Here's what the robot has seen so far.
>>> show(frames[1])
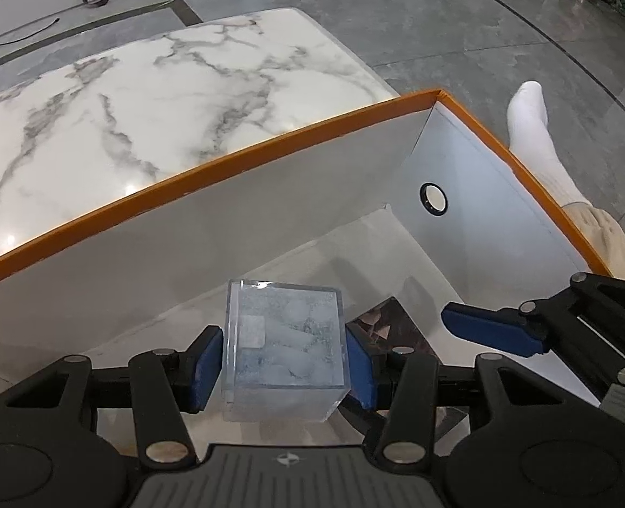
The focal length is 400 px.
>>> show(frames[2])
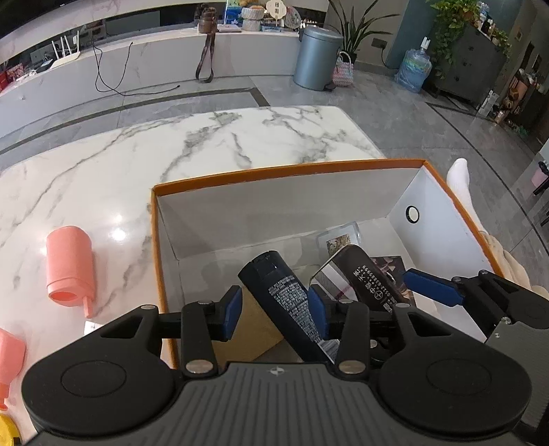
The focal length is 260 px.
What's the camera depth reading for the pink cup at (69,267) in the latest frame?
The pink cup at (69,267) in the latest frame has a depth from the camera of 0.192 m.
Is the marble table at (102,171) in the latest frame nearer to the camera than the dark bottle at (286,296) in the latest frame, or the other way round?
Between the dark bottle at (286,296) in the latest frame and the marble table at (102,171) in the latest frame, the one more in the foreground is the dark bottle.
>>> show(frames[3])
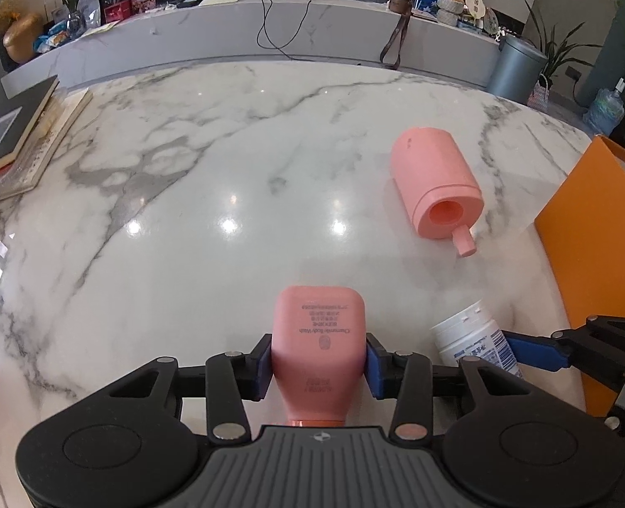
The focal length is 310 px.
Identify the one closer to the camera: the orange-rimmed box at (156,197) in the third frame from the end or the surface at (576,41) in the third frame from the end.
Of the two, the orange-rimmed box at (156,197) in the third frame from the end and the surface at (576,41) in the third frame from the end, the one nearest the camera is the orange-rimmed box at (156,197) in the third frame from the end.
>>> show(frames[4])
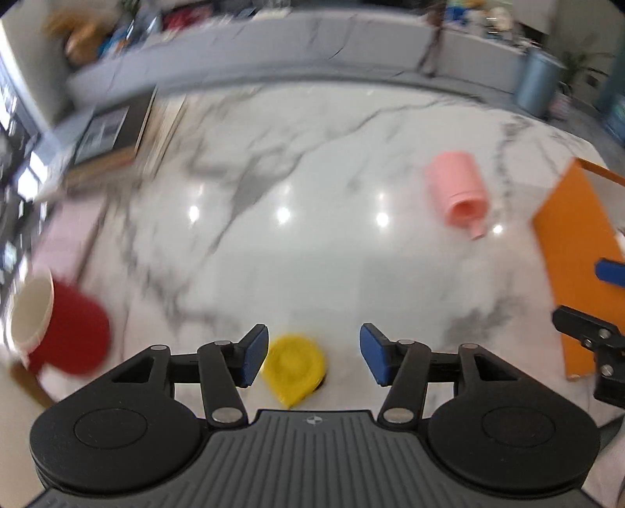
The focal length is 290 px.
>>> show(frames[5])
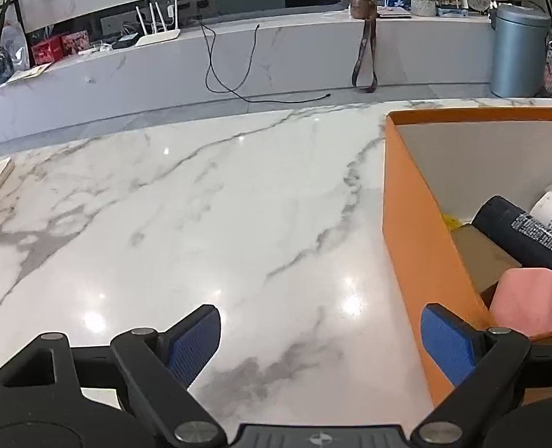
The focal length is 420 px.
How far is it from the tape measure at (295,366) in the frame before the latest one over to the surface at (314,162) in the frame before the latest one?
The distance separating the tape measure at (295,366) in the frame before the latest one and the surface at (314,162) in the frame before the latest one is roughly 0.249 m.
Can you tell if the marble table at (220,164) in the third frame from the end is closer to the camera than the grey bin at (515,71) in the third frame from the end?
yes
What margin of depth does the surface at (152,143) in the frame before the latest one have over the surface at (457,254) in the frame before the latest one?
The surface at (152,143) in the frame before the latest one is more remote from the camera than the surface at (457,254) in the frame before the latest one by 0.098 m.
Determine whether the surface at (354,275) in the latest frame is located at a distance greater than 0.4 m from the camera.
no
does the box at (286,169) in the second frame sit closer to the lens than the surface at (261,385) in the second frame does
no
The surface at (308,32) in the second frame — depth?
The depth of the surface at (308,32) in the second frame is 1.227 m.
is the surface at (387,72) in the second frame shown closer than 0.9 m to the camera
no
